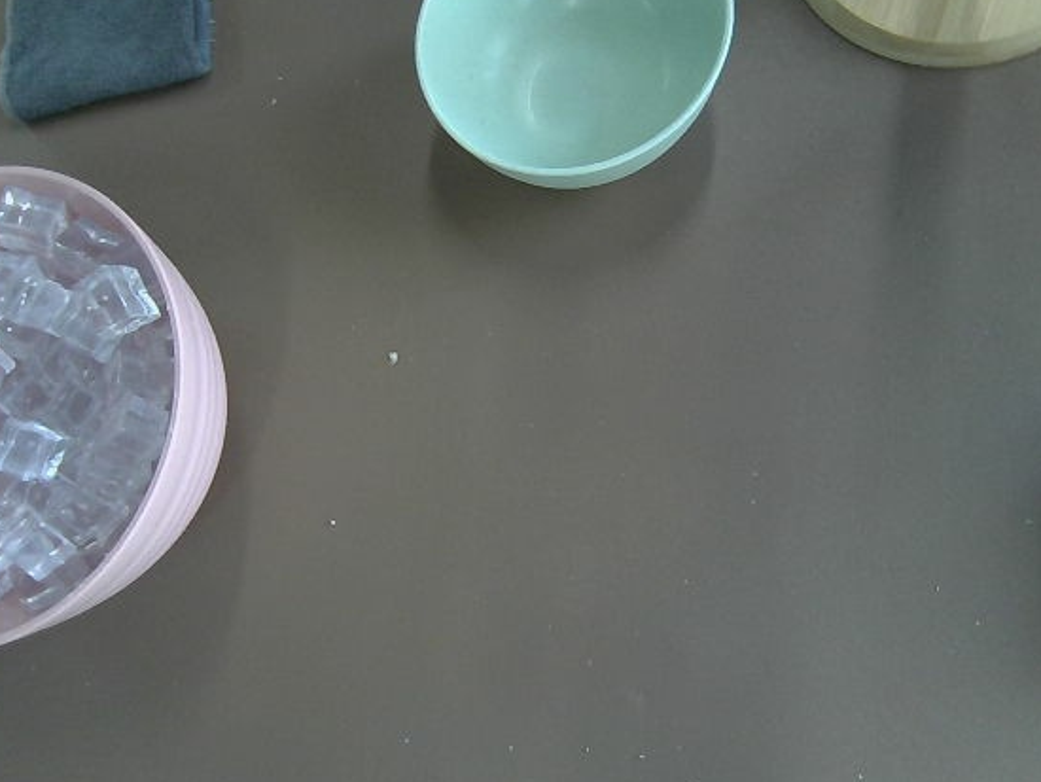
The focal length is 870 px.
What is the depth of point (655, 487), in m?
0.381
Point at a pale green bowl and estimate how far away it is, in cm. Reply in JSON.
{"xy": [570, 57], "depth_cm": 41.5}
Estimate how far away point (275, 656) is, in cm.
40.2
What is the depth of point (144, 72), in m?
0.467
